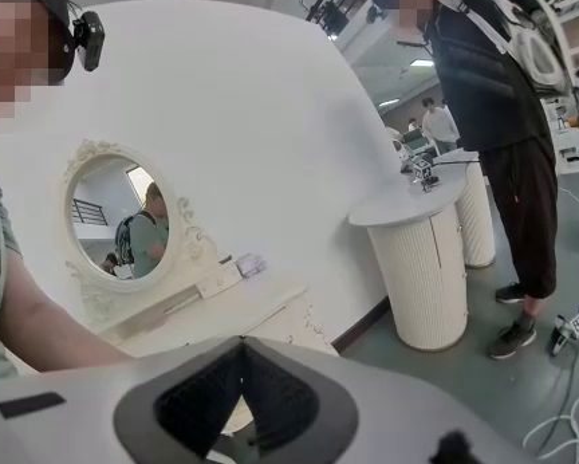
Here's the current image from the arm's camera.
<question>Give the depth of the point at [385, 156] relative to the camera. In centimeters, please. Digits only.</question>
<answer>136.5</answer>
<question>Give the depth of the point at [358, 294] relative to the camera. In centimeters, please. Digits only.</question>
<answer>120.2</answer>
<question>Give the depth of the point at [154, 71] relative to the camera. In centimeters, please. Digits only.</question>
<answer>70.9</answer>
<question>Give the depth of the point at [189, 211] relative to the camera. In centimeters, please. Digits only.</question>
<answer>78.3</answer>
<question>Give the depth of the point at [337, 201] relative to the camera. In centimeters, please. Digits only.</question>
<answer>113.8</answer>
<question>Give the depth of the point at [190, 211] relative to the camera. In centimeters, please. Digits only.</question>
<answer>78.6</answer>
